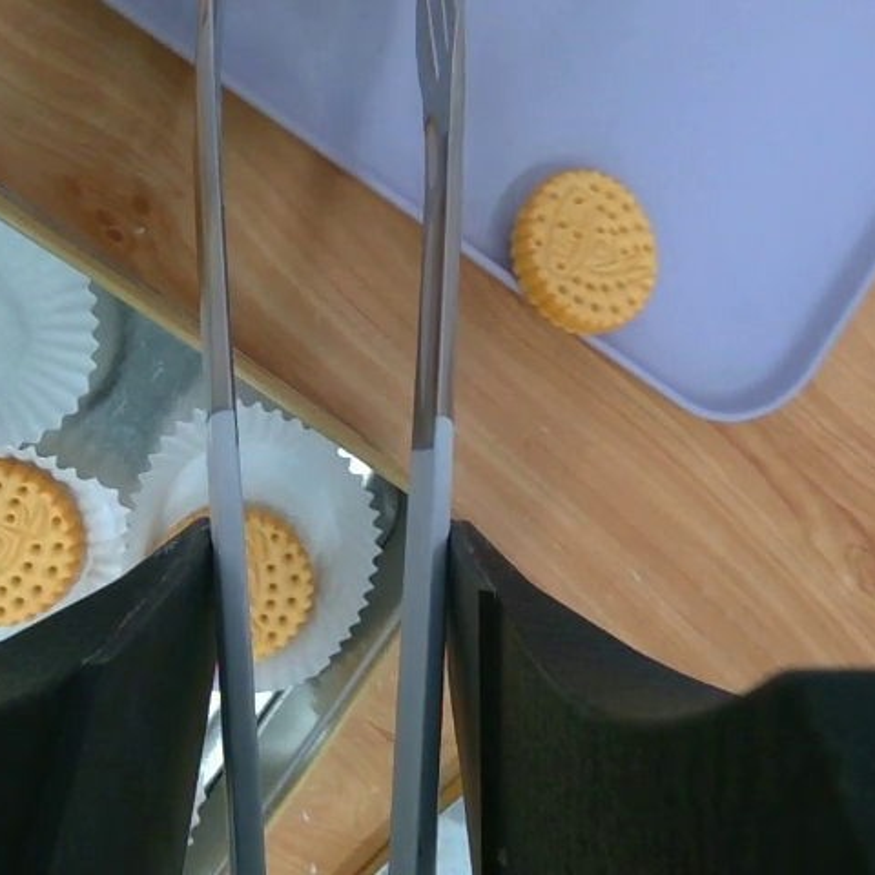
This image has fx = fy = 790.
### Scanning this image right to left, as in Arabic, would you reach the cookie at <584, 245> before or after the centre?
Before

### After a horizontal flip of this photo, the gripper would be on which side of the cookie: left or right?
Right

### With the camera held level facing north, which way from centre lies the purple tray at <777, 113>, west or east?
East

